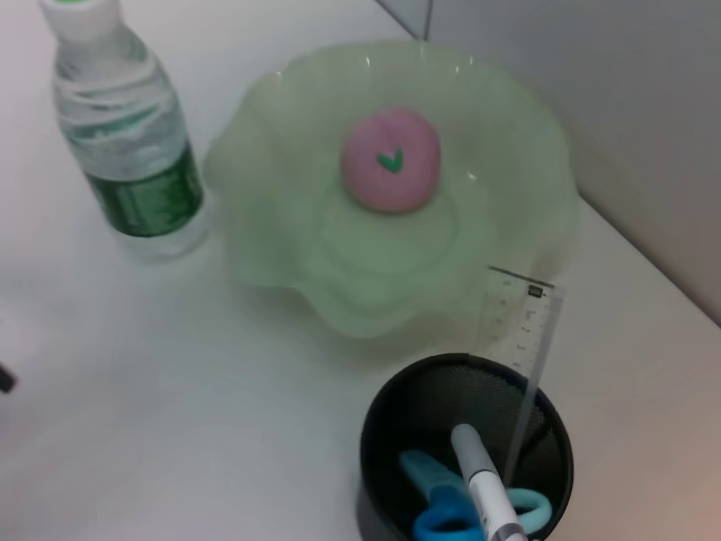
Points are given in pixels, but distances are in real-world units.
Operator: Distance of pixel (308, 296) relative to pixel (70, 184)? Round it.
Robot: 20 cm.
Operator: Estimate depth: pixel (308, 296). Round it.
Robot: 36 cm.
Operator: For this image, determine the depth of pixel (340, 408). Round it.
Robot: 38 cm.
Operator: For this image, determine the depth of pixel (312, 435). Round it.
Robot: 37 cm.
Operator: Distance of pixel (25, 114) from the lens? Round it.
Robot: 48 cm.
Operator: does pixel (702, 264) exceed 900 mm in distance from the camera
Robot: No.
